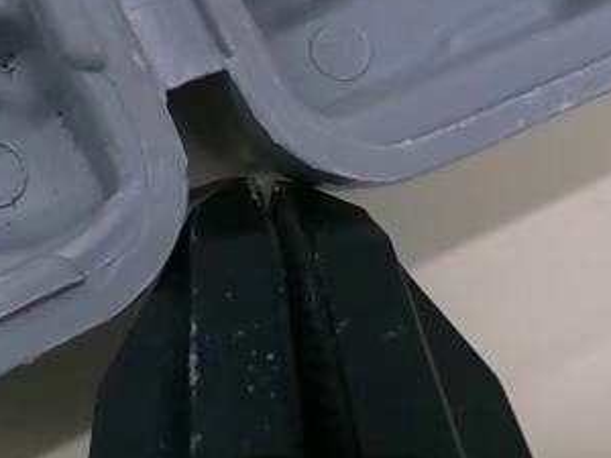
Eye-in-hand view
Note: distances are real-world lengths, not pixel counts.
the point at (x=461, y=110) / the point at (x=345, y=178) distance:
17 millimetres.
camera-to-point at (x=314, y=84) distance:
101 millimetres.
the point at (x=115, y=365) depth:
66 millimetres.
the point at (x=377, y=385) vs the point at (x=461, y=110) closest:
The point at (x=377, y=385).
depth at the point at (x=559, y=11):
109 millimetres.
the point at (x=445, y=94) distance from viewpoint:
93 millimetres.
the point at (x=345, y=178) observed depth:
84 millimetres.
